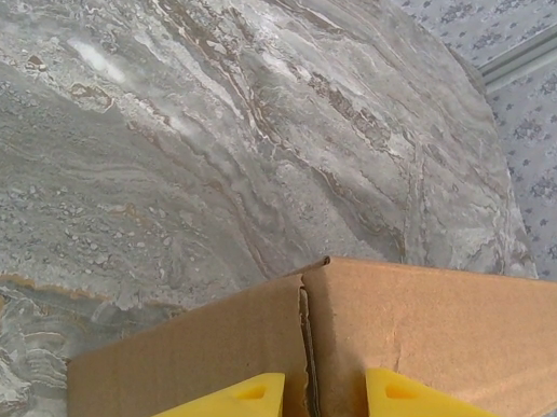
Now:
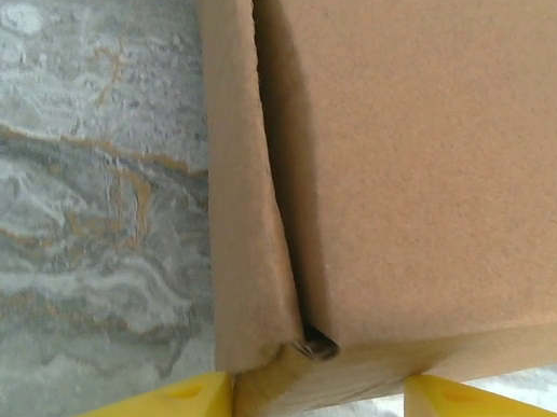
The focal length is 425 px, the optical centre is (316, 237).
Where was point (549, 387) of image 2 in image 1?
out of view
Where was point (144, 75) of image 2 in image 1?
[4, 216]
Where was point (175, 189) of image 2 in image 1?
[24, 300]
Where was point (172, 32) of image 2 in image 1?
[29, 184]
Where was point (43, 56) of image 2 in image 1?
out of view
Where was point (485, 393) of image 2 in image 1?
on the gripper
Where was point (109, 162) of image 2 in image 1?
out of view
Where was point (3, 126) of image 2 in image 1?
out of view
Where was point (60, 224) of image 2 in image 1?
out of view
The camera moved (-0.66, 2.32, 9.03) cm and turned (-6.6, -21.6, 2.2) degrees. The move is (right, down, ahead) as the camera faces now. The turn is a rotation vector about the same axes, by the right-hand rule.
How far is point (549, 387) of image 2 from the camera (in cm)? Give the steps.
Match in image 1: out of view, so can't triangulate
Depth ≈ 18.0 cm
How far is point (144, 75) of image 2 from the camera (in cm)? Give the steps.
Match in image 1: (4, 216)
Lens distortion: small
Without the rotation = (4, 216) rotated by (6.6, 21.6, -2.2) degrees = (202, 181)
Shift in y = 181 - 75 = 106 px
Pixels from centre = 181 - 237 = -56 px
Depth = (focal length * move down - pixels from centre * move ahead) / shift = (425 * 2.32 - (-56) * 9.03) / 106 = (986 - (-505.68)) / 106 = 1491.68 / 106 = 14.1 cm
